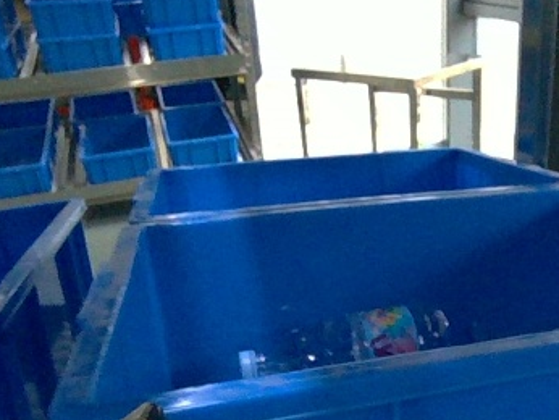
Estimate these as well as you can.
[request] How far away does the spot at (453, 373) sit from the point where this was shot?
[reply] It's about 278 mm away.
[request] How far away does the spot at (110, 285) sit from the point where this was shot?
[reply] It's about 422 mm away.
[request] How far away does the spot at (29, 207) sit from the point where this was shot?
[reply] It's about 884 mm away.
[request] How far away does the spot at (349, 167) sit from the point where this was shot?
[reply] It's about 936 mm away.
[request] How far away does the spot at (367, 302) sit from the point where this was shot?
[reply] It's about 635 mm away.
